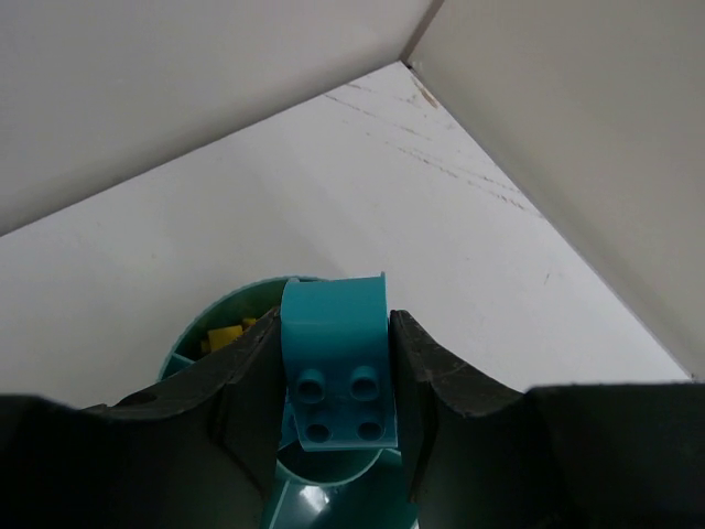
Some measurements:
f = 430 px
<question>Please report the distance between the lens and the spot at pixel (1, 352).</question>
<answer>25.1 centimeters</answer>
<question>Work out how far the spot at pixel (368, 222) is from the camera's viewpoint.</question>
<answer>39.0 centimeters</answer>
<question>Depth comparison between the spot at pixel (346, 137) and the spot at pixel (436, 89): which is farther?</question>
<answer>The spot at pixel (436, 89)</answer>
<question>Work out how far the spot at pixel (86, 32) is from the camera's viewpoint.</question>
<answer>22.2 centimeters</answer>
<question>How far from the spot at pixel (86, 32) is the spot at pixel (368, 222)?</question>
<answer>24.0 centimeters</answer>
<question>What distance separates the spot at pixel (542, 345) from the camera?</question>
<answer>40.9 centimeters</answer>
